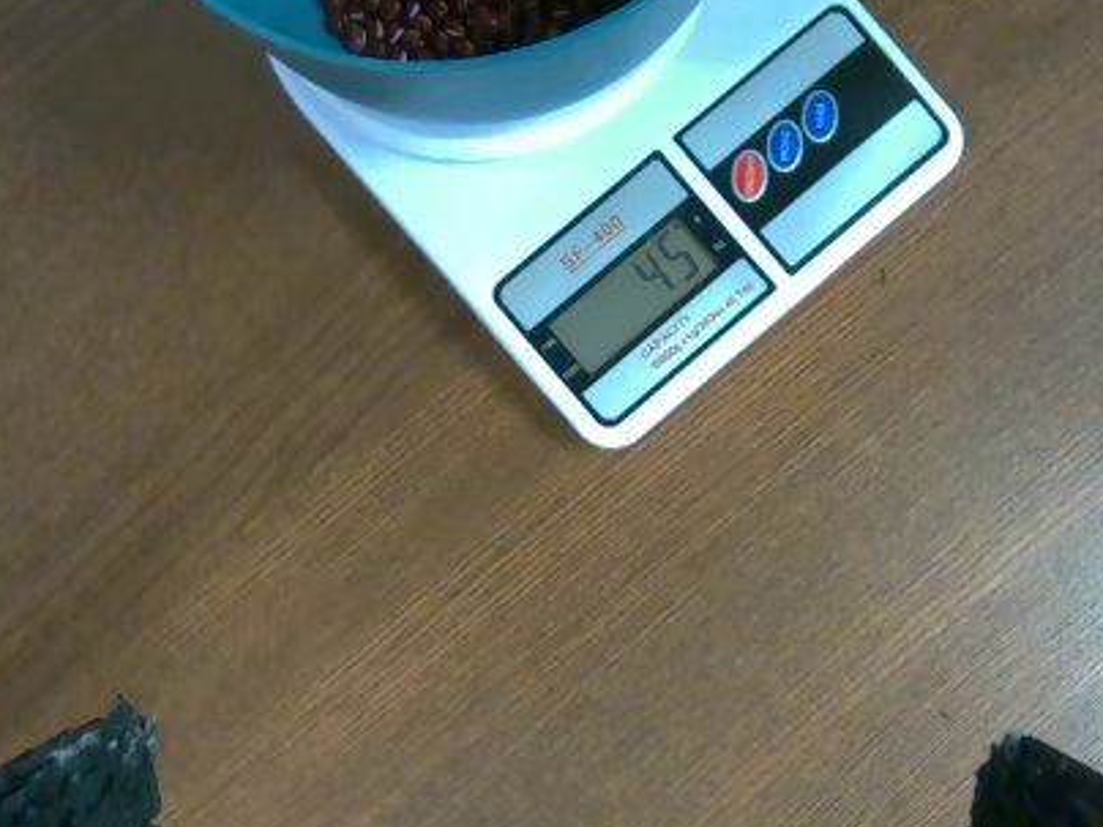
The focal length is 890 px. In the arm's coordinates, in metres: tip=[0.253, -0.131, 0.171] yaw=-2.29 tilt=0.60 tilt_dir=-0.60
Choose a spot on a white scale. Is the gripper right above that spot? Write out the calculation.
White scale: at (629, 225)
Spot straight below the gripper: (621, 655)
Gap right in the picture ~ 0.002 m
Gap up in the picture ~ 0.130 m
Picture right, in the arm's axes = (cos(yaw), sin(yaw)) = (cos(-2.29), sin(-2.29)) = (-0.659, -0.752)
Picture up, in the arm's axes = (-sin(yaw), cos(yaw)) = (0.752, -0.659)
Move = gap right * picture right + gap up * picture up = 0.002 * (-0.659, -0.752) + 0.130 * (0.752, -0.659) = (0.096, -0.087) m
Target = tip + move = (0.253, -0.131) + (0.096, -0.087) = (0.349, -0.218) m
Length of the move = sqrt(0.096**2 + (-0.087)**2) = 0.130 m
Lined up (within 0.02 m)? 0.130 >= 0.02, so no
